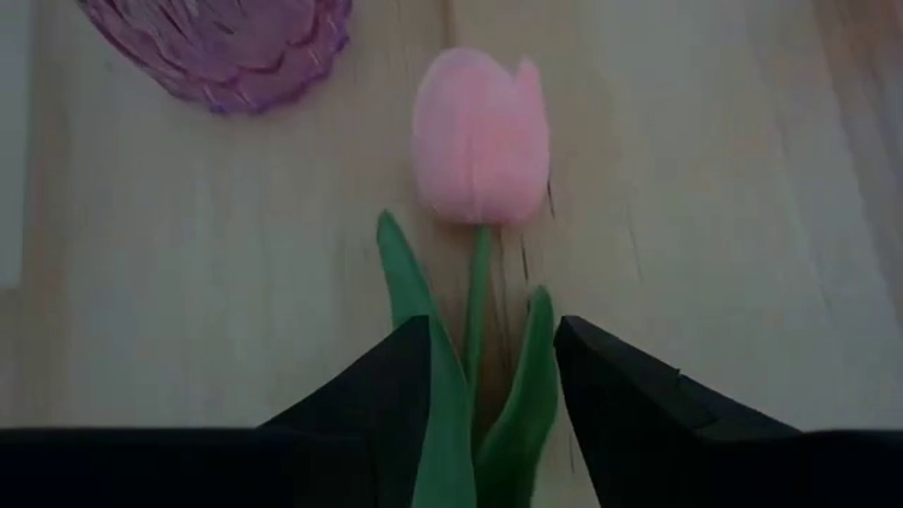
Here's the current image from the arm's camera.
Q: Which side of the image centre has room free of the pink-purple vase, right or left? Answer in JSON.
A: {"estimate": "right"}
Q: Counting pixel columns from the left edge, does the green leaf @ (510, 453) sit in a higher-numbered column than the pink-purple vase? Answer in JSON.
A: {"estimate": "yes"}
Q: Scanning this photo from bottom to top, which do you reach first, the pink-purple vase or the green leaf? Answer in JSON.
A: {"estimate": "the green leaf"}
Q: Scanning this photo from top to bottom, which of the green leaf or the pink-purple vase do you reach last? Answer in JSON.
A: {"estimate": "the green leaf"}
